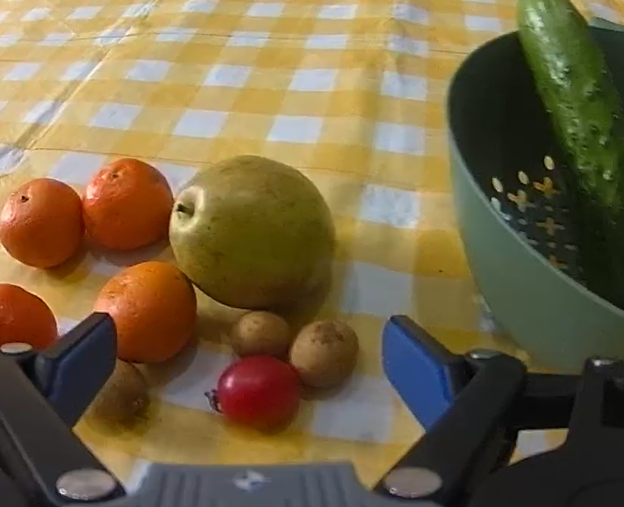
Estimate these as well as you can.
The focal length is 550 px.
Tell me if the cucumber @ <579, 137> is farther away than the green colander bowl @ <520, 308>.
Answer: yes
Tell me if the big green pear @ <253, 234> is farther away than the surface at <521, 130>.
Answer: no
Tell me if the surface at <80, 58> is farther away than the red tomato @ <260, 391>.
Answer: yes
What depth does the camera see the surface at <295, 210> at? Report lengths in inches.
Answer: 8.2 inches
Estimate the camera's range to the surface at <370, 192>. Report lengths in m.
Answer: 0.289 metres
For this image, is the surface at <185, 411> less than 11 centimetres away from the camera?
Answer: no
